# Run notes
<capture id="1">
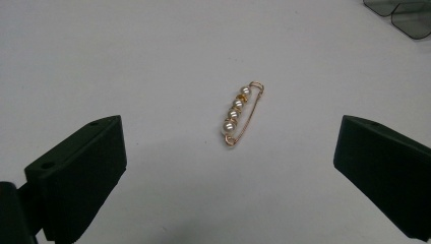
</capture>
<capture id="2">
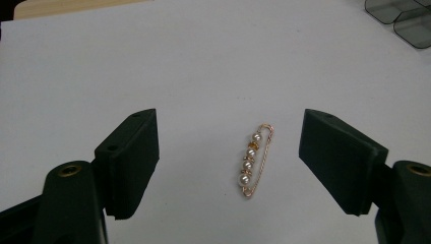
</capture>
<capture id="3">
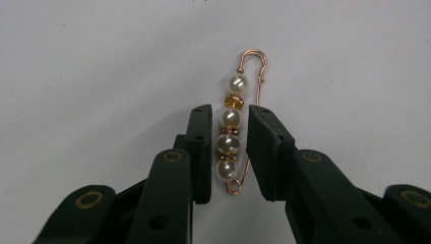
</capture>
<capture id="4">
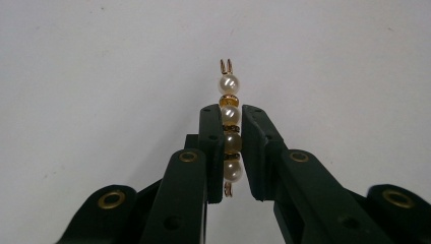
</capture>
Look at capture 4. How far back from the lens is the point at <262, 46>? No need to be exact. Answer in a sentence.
The camera is separated from the point at <262, 46> by 20 cm.

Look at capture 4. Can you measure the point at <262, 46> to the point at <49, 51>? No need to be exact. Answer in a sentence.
The vector from the point at <262, 46> to the point at <49, 51> has a length of 19 cm.

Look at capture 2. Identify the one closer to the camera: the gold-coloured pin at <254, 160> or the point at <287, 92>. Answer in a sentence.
Checking the gold-coloured pin at <254, 160> against the point at <287, 92>, the one with less depth is the gold-coloured pin at <254, 160>.

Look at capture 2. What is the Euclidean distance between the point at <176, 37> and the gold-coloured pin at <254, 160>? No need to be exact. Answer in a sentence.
Measured point to point, the point at <176, 37> and the gold-coloured pin at <254, 160> are 20 cm apart.

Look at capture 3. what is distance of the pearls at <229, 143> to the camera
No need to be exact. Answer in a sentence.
In camera coordinates, the pearls at <229, 143> have a depth of 11 cm.

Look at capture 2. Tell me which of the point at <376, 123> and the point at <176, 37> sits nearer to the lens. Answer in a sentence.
From the camera's viewpoint, the closer of the point at <376, 123> and the point at <176, 37> is the point at <376, 123>.

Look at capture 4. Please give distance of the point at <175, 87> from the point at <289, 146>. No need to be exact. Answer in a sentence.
Going straight from the point at <175, 87> to the point at <289, 146> covers 11 cm.

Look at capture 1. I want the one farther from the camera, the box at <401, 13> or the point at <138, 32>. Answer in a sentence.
Out of the box at <401, 13> and the point at <138, 32>, the one further from the camera is the box at <401, 13>.

